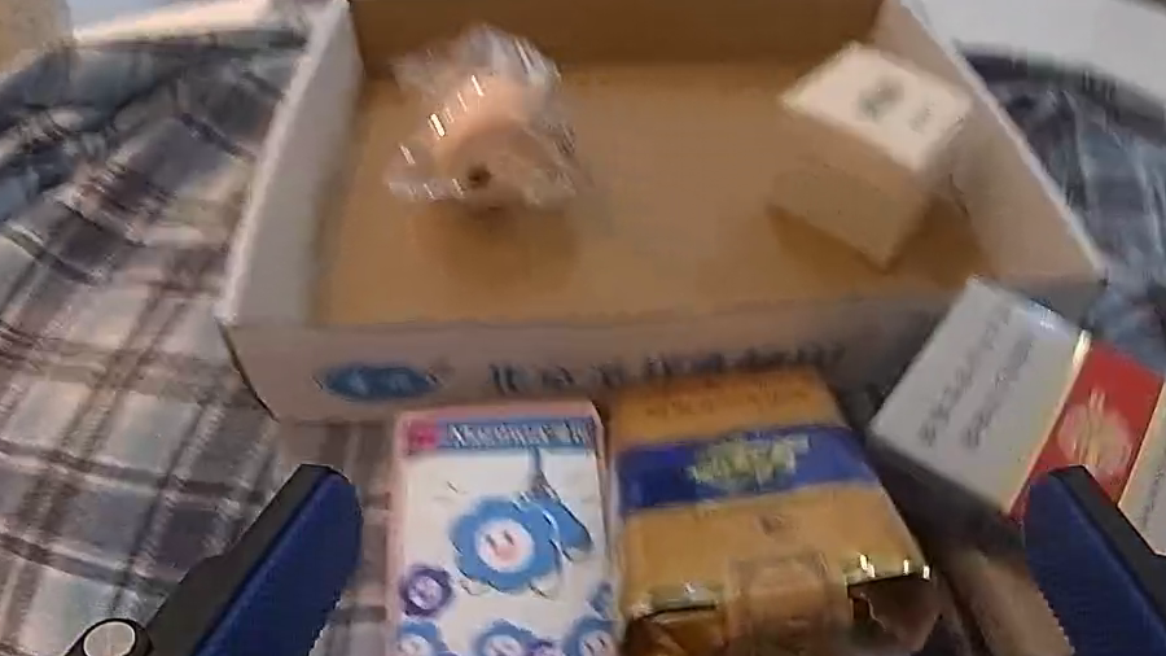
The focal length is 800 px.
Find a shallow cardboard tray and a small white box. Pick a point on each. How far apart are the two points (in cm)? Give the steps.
Shallow cardboard tray: at (645, 358), depth: about 19.4 cm
Small white box: at (872, 144), depth: about 23.9 cm
Gap across the image: about 8.8 cm
Depth gap = 23.9 - 19.4 = 4.5 cm
Distance = sqrt(gap across the image^2 + depth gap^2) = sqrt(8.8^2 + 4.5^2) = 9.9 cm
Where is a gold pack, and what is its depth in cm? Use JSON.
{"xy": [755, 533], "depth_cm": 13.2}
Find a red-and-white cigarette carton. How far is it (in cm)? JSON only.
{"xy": [1079, 436], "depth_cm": 15.9}
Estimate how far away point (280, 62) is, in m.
0.30
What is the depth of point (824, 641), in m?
0.12
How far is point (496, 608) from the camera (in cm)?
14.1
